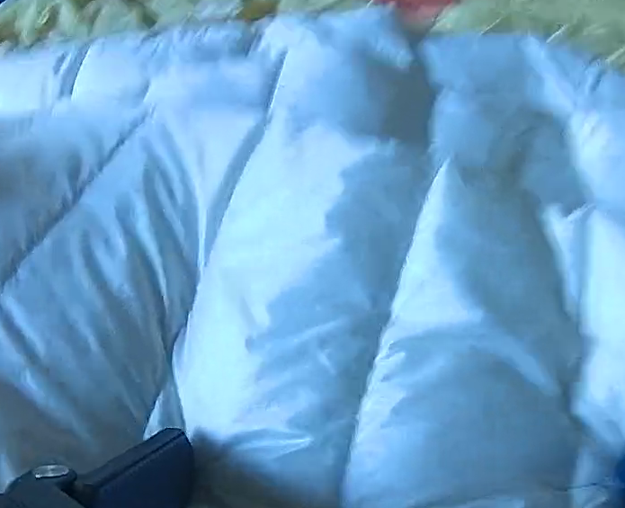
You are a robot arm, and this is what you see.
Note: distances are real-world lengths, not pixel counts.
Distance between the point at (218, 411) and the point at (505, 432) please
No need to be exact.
about 6 centimeters

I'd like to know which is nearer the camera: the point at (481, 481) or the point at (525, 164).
the point at (481, 481)

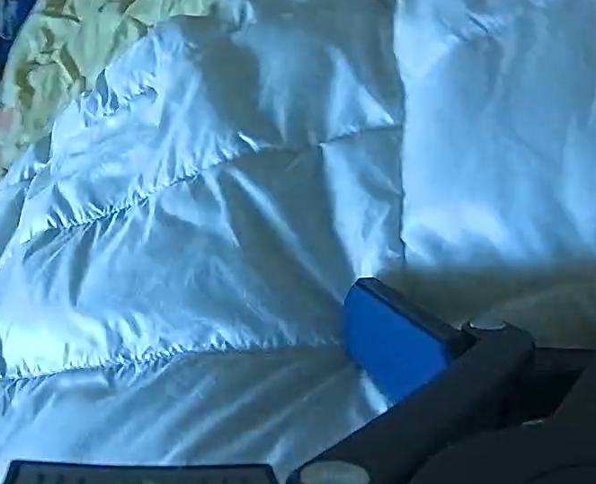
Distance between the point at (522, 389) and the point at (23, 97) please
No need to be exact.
about 58 centimeters

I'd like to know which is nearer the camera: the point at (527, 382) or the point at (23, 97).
the point at (527, 382)

